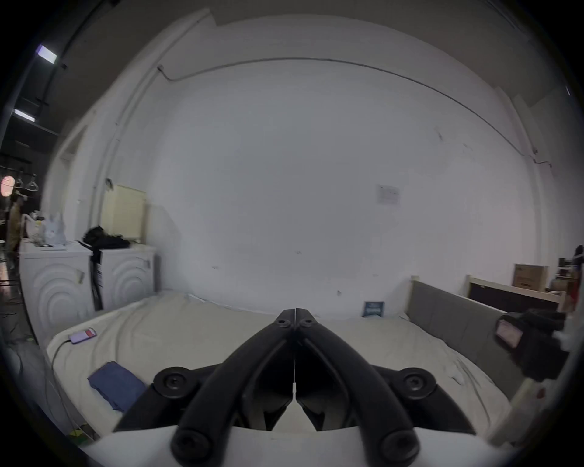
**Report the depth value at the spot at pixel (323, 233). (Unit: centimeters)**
I'd say 124.8 cm.

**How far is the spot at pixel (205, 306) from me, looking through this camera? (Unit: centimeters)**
About 103.8 cm.

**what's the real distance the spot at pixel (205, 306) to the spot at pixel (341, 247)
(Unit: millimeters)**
They're about 1067 mm apart.

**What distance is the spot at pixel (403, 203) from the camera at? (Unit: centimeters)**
Somewhere near 122.0 cm.

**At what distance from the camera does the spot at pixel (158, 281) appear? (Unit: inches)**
Estimated at 52.0 in.

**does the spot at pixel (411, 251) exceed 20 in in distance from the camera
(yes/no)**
yes

